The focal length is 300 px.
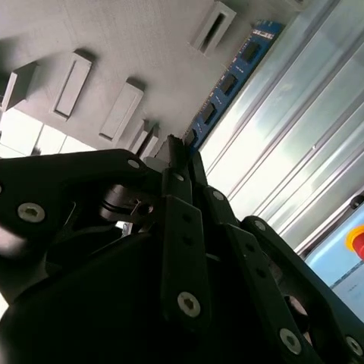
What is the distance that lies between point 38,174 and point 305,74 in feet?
0.822

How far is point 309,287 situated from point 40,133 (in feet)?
0.855

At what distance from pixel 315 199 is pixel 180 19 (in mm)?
229

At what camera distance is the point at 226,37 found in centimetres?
23.9

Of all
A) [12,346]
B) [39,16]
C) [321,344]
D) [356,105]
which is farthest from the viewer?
[356,105]

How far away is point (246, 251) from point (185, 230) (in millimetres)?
21

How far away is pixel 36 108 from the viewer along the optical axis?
0.843ft

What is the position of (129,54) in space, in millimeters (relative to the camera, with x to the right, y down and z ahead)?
(-43, -103, 240)

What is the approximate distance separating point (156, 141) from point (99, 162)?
157 millimetres

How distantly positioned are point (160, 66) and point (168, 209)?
184mm

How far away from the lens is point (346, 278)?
1.168 feet

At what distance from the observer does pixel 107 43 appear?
0.768ft

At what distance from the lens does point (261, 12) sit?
0.762ft

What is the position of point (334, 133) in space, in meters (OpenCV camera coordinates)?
(0.145, -0.047, 0.296)

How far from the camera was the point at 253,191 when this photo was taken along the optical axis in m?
0.325

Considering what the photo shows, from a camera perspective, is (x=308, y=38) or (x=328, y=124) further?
(x=328, y=124)

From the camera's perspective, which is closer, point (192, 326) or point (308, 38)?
point (192, 326)

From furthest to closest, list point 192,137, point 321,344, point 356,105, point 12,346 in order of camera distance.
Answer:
point 356,105 → point 192,137 → point 321,344 → point 12,346

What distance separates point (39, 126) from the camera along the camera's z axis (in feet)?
0.892

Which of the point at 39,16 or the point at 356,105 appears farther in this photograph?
the point at 356,105

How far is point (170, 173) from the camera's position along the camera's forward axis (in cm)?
12.6

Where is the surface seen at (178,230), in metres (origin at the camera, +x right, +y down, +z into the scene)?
(-0.001, 0.014, 0.089)

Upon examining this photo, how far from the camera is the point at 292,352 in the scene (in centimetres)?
6.7
